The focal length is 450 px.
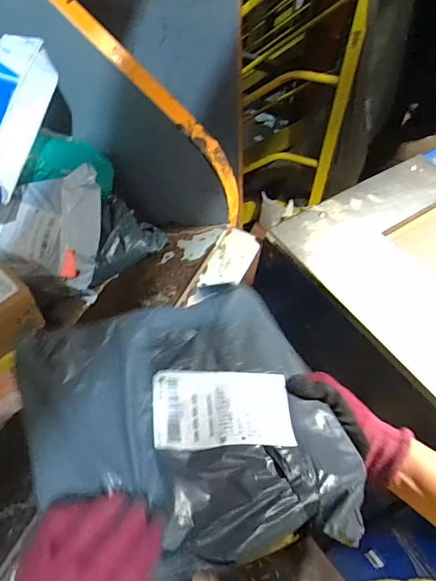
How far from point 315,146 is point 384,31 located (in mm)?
416

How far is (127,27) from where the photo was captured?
1.376 metres

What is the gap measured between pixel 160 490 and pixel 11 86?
0.537 m

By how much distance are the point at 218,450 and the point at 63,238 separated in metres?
0.376

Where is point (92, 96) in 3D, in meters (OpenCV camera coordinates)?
(-0.203, -0.314, 0.699)

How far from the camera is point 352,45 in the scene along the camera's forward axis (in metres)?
1.304

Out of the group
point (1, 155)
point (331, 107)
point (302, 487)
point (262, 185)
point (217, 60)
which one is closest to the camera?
point (302, 487)

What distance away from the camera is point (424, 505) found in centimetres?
44.8

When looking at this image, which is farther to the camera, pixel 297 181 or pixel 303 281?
pixel 297 181

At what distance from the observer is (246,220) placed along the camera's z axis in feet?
6.428

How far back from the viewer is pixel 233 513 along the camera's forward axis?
369mm

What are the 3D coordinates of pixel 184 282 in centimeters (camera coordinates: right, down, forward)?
(-5.4, -1.4, 72.0)

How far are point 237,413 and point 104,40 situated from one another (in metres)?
0.543

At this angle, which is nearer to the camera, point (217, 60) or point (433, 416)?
point (433, 416)

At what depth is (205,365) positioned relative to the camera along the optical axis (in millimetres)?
462

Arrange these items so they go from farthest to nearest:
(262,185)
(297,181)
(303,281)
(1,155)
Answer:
(262,185) > (297,181) > (303,281) > (1,155)

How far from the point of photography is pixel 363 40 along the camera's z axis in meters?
1.271

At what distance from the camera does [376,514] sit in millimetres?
807

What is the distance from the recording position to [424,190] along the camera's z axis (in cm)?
86.6

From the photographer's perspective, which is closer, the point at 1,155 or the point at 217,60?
the point at 1,155

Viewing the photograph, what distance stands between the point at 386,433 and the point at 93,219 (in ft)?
1.629

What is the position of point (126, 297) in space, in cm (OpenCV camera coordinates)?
(-16.0, 1.2, 77.5)

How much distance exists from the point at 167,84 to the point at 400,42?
0.882 meters
